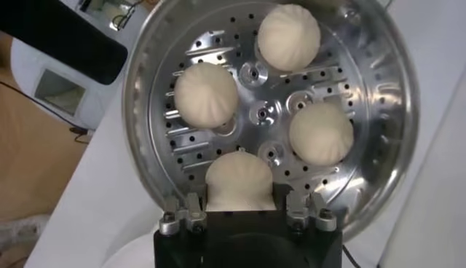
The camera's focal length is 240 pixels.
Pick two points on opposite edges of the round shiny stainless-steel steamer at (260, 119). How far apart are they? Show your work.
Real size ≈ 28.7 cm
Edge pixels: (124, 119), (417, 119)
Apparent size = 417 − 124 = 293 px
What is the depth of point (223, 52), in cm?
28.4
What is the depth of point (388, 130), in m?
0.258
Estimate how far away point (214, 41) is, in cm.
28.4
